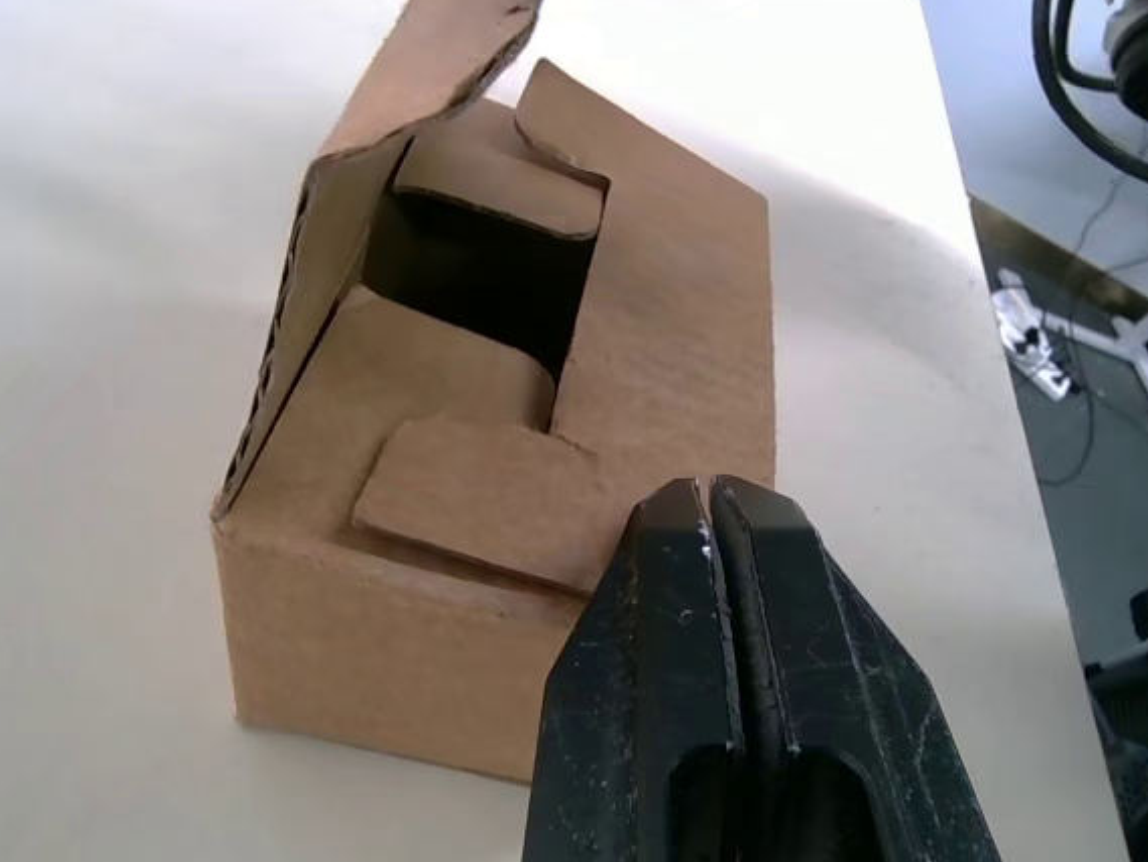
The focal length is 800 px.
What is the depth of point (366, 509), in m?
0.088
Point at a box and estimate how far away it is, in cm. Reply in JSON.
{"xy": [408, 402], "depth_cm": 10.0}
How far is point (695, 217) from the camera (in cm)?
15.0
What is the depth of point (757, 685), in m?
0.062
